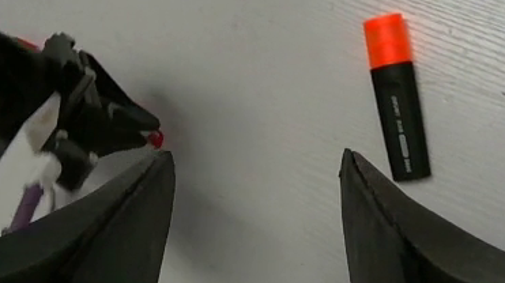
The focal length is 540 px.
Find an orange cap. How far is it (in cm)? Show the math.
Location: (385, 31)
Edge pixels: (382, 15), (392, 63)
Apparent size = √((392 − 382)² + (63 − 15)²) = 49 px
True size ≈ 3.2 cm
Distance = focal length × true size ÷ apparent size = 540 × 3.2 ÷ 49 = 35.3 cm
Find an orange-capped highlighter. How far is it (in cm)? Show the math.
Location: (392, 70)
Edge pixels: (383, 15), (410, 180)
Apparent size = √((410 − 383)² + (180 − 15)²) = 167 px
True size ≈ 10.5 cm
Distance = focal length × true size ÷ apparent size = 540 × 10.5 ÷ 167 = 34.0 cm
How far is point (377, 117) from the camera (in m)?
0.352
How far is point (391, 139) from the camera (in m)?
0.335
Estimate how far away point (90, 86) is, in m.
0.308
